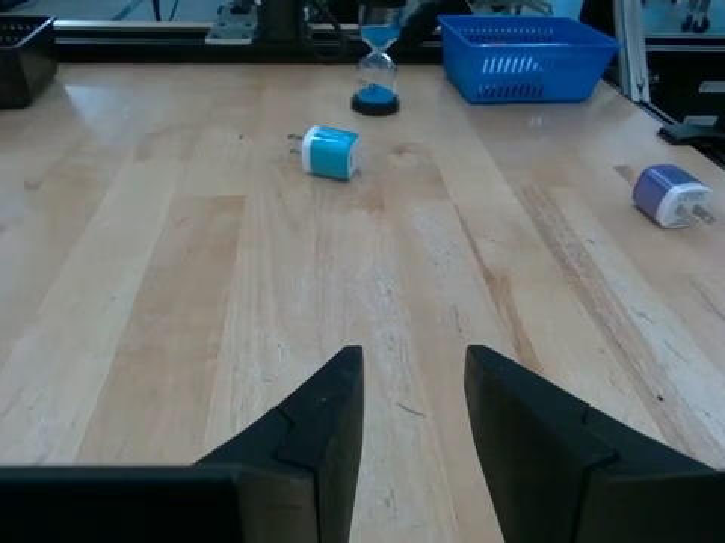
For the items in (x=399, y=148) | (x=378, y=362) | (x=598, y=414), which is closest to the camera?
(x=598, y=414)

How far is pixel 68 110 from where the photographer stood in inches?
16.94

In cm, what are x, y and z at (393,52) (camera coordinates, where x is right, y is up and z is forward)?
(3.5, 24.8, 55.2)

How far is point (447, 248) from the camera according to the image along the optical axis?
0.295 meters

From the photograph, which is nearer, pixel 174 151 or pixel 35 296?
pixel 35 296

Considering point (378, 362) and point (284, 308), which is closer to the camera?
point (378, 362)

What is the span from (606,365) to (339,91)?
0.371m

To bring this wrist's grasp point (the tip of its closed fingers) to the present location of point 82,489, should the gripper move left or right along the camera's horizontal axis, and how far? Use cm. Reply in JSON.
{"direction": "left", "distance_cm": 3.1}

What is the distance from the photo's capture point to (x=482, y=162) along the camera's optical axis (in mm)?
382

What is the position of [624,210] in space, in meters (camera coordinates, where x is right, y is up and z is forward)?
(0.181, 0.042, 0.335)

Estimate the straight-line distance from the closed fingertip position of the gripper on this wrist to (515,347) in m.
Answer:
0.141

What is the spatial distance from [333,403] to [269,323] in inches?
6.74

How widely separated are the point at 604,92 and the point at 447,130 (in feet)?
0.689

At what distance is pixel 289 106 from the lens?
455 mm

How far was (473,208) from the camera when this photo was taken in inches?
12.95

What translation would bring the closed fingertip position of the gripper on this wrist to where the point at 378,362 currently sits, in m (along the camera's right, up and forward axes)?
(-0.004, -0.022, 0.116)

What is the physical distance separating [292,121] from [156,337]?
0.257 meters

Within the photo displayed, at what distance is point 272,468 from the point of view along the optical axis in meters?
0.058

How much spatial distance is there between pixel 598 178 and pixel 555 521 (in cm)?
35.5

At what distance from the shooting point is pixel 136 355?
0.735 feet

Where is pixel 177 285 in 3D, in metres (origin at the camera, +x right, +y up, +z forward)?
(-0.098, -0.008, 0.261)

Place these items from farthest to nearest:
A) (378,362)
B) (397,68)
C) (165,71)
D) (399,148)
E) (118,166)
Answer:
(397,68) → (165,71) → (399,148) → (118,166) → (378,362)

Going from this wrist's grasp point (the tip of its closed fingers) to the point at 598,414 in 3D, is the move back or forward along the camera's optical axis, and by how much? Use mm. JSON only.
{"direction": "back", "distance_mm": 37}

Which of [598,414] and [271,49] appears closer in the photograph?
[598,414]

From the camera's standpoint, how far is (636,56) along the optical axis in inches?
19.85

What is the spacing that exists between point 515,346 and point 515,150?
220 mm

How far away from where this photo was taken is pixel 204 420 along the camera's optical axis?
19.9cm
